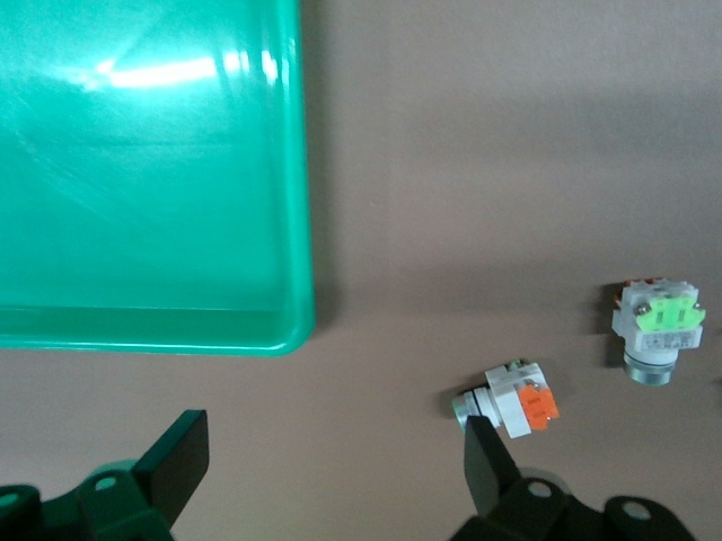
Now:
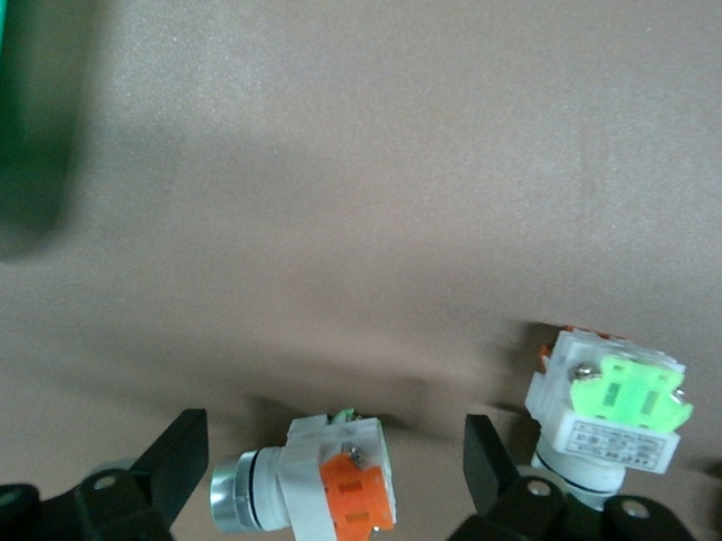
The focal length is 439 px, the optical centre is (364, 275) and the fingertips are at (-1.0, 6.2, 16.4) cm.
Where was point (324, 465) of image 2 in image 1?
[519, 393]
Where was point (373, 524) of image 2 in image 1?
[547, 416]
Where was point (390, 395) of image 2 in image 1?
[535, 346]
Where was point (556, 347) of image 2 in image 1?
[623, 297]
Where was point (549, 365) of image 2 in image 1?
[621, 306]
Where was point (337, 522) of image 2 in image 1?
[529, 418]
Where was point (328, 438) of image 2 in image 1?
[515, 379]
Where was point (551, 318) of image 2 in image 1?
[615, 279]
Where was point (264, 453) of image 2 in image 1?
[479, 391]
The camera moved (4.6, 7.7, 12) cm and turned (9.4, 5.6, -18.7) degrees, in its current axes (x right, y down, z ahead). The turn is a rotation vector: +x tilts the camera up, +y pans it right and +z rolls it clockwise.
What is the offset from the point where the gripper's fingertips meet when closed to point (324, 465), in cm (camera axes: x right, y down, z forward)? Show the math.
Match in image 1: (519, 393)
Lens distortion: small
With the camera's turn undone = (519, 393) rotated by (-9.4, -5.6, 18.7) degrees = (422, 509)
Shift in x = 422 − 324 = 98 px
Pixels from centre = 422 − 364 = 58 px
Depth = (focal length × move right − pixels from centre × move ahead) ÷ shift = (439 × 4.6 − 58 × 12) ÷ 98 = (2019.4 − 696) ÷ 98 = 1323.4 ÷ 98 = 13.5 cm
Right of the camera = (x − centre x) × depth ÷ focal length = (324 − 364) × 13.5 ÷ 439 = -1.2 cm
Down from the camera = (y − centre y) × depth ÷ focal length = (465 − 275) × 13.5 ÷ 439 = 5.8 cm
From the fingertips = (right, down, depth) − fingertips = (-1.2, 5.8, 13.5) − (-1.0, 6.2, 16.4) = (-0.2, -0.4, -2.9) cm
Between the fingers? maybe
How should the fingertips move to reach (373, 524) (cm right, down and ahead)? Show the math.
Match in image 1: (547, 416)
Lens distortion: small
With the camera's turn undone = (547, 416) rotated by (-9.4, -5.6, 18.7) degrees = (443, 542)
Shift in x = 443 − 373 = 70 px
Pixels from centre = 443 − 364 = 79 px
Depth = (focal length × move right − pixels from centre × move ahead) ÷ shift = (439 × 4.6 − 79 × 12) ÷ 70 = (2019.4 − 948) ÷ 70 = 1071.4 ÷ 70 = 15.3 cm
Right of the camera = (x − centre x) × depth ÷ focal length = (373 − 364) × 15.3 ÷ 439 = 0.3 cm
Down from the camera = (y − centre y) × depth ÷ focal length = (524 − 275) × 15.3 ÷ 439 = 8.7 cm
From the fingertips = (right, down, depth) − fingertips = (0.3, 8.7, 15.3) − (-1.0, 6.2, 16.4) = (1.3, 2.5, -1.1) cm
Between the fingers? no
